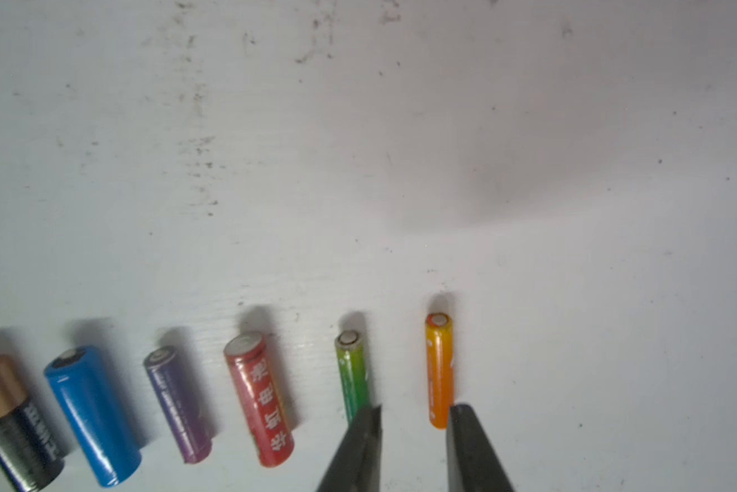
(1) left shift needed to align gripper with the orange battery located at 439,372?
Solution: no
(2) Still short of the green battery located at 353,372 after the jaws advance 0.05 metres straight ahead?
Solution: no
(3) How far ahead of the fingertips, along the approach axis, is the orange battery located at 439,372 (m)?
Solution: 0.038 metres
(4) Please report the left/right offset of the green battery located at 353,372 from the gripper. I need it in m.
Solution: 0.019 metres left
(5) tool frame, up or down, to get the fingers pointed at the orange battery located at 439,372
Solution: down
